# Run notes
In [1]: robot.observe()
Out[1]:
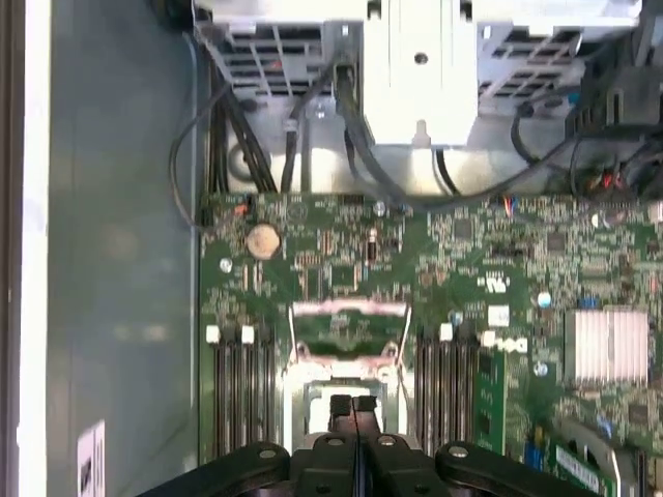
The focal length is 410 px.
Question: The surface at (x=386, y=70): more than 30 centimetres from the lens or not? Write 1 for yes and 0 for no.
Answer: 0

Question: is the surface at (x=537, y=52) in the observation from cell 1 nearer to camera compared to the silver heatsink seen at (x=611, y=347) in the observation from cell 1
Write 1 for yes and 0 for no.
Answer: 1

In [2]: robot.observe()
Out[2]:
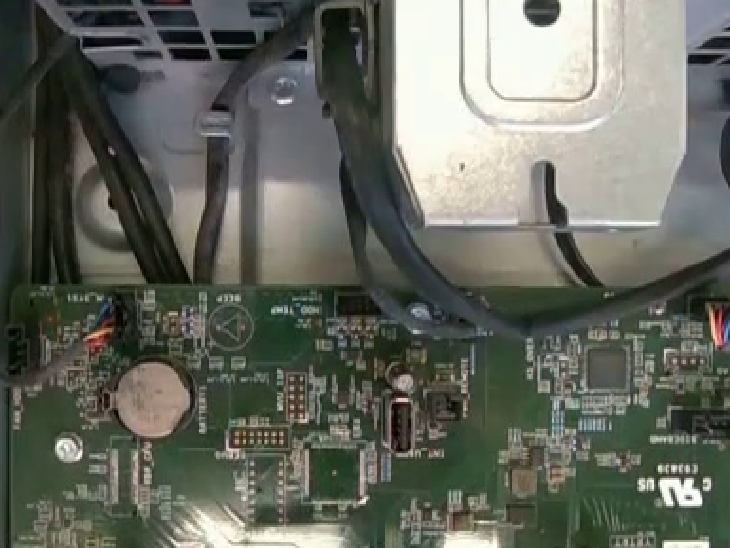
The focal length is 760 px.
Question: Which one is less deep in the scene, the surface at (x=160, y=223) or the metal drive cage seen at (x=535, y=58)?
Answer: metal drive cage seen at (x=535, y=58)

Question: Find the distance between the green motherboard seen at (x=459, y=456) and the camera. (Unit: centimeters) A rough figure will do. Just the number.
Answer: 21

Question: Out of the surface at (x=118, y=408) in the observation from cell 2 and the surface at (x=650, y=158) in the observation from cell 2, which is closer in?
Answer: surface at (x=650, y=158) in the observation from cell 2

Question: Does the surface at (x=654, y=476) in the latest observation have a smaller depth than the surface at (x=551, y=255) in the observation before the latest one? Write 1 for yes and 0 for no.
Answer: 1

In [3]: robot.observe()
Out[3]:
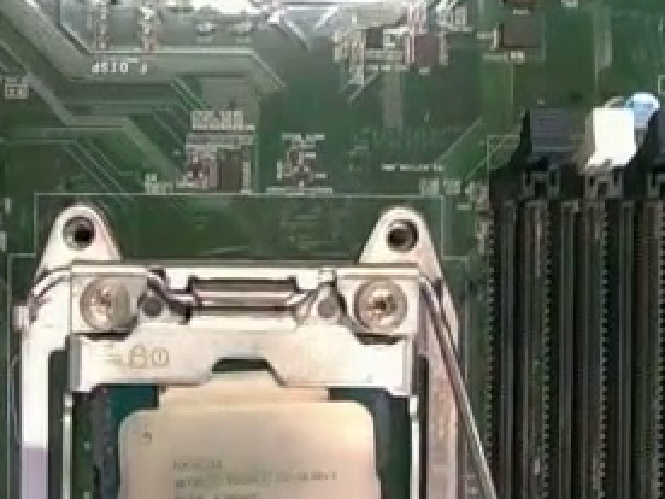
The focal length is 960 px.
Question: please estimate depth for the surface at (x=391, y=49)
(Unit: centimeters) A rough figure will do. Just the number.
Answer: 17

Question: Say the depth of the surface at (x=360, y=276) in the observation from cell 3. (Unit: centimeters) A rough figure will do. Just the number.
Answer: 16

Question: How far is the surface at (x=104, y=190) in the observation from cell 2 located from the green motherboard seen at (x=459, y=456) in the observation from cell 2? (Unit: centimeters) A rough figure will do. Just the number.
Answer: 13

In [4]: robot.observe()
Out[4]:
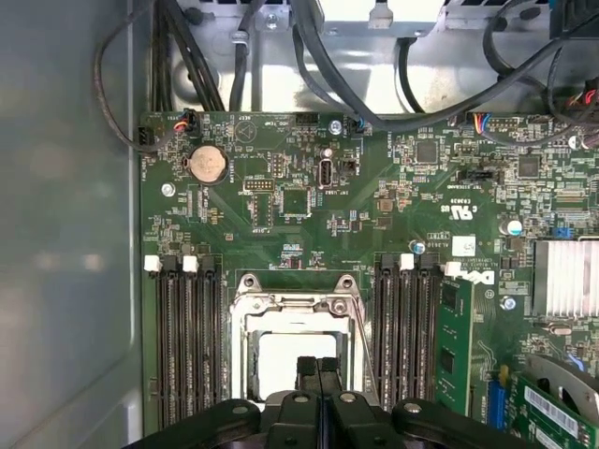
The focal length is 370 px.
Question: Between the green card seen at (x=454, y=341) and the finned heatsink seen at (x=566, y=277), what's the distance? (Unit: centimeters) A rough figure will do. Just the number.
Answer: 8

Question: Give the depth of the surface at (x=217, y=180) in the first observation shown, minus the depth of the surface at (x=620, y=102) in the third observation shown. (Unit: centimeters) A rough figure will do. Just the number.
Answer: 9

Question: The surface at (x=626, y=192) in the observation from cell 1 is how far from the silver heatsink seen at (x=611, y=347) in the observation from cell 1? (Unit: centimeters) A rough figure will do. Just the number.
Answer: 9

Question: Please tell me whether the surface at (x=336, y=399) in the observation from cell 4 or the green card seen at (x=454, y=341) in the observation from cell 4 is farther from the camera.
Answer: green card seen at (x=454, y=341) in the observation from cell 4

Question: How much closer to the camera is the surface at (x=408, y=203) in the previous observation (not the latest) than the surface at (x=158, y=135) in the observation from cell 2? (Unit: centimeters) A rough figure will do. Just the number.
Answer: 5

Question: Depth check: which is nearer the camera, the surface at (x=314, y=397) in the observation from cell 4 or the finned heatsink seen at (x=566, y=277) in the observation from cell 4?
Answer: surface at (x=314, y=397) in the observation from cell 4

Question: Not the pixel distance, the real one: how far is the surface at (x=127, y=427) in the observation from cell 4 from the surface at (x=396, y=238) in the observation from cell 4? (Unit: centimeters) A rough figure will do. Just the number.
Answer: 18

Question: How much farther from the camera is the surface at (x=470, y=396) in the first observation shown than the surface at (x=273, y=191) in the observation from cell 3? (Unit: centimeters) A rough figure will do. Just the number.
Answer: 8

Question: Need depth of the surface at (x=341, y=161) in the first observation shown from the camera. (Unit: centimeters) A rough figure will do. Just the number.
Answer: 27

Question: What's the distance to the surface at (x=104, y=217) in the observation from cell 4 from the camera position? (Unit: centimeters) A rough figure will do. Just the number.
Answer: 18

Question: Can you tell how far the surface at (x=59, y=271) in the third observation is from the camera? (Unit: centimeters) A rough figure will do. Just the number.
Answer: 16

